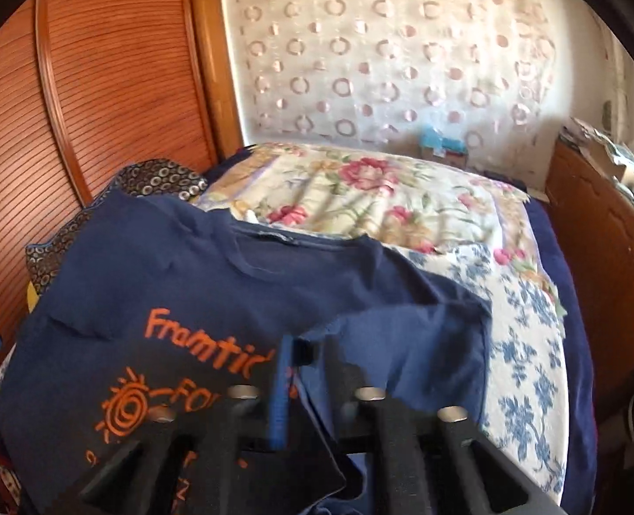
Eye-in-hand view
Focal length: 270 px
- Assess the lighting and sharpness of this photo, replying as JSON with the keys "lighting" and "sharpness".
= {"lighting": "indoor, with bright light coming through the curtain at the back", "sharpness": "somewhat soft, with limited fine detail"}
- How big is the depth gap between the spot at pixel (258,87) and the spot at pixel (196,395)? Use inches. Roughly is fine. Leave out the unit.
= 62
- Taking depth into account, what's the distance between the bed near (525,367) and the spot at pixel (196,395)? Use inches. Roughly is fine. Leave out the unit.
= 11
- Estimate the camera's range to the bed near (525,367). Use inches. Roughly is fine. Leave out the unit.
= 7
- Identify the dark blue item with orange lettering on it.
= It is a dark blue shirt with an orange printed design.
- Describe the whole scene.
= A dark blue shirt is spread out on a bed with floral fabrics, and a dark gripper reaches in from the bottom of the view. Behind the bed is a pale curtain patterned with circles and dots. Reddish-brown wooden furniture stands on both sides.
